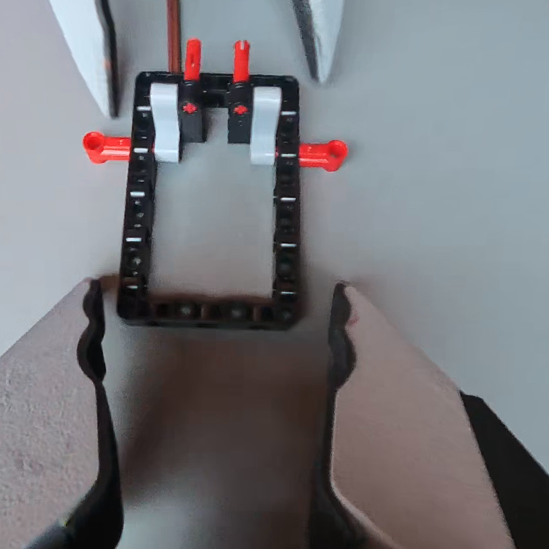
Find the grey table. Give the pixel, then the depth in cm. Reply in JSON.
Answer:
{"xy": [449, 192], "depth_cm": 17.5}

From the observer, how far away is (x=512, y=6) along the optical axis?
0.204 meters

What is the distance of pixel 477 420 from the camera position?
0.087 m

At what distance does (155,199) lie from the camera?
0.160 metres

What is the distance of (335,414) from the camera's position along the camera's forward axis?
0.085 meters

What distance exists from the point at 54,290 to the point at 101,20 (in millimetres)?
82

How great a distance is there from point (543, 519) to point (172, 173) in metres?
0.139

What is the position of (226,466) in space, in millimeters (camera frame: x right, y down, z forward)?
(-15, 57, 134)

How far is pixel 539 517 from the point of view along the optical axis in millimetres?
70

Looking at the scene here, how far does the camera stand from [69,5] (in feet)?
0.467

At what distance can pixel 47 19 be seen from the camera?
17.8 centimetres

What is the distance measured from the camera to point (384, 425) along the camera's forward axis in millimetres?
84

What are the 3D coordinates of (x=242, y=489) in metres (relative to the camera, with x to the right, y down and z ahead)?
(-0.010, 0.064, 0.133)
